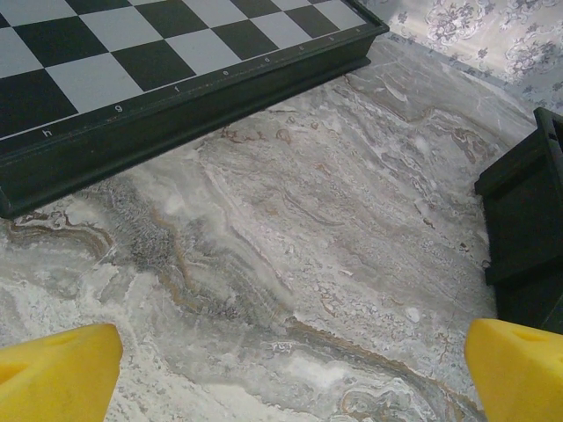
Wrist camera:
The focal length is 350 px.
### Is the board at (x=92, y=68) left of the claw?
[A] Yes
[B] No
A

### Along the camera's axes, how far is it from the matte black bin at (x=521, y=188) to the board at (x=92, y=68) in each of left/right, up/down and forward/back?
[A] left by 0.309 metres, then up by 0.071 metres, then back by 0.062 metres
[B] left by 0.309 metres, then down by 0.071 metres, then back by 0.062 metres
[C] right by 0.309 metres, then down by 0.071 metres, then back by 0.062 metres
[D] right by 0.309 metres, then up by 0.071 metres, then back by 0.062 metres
A

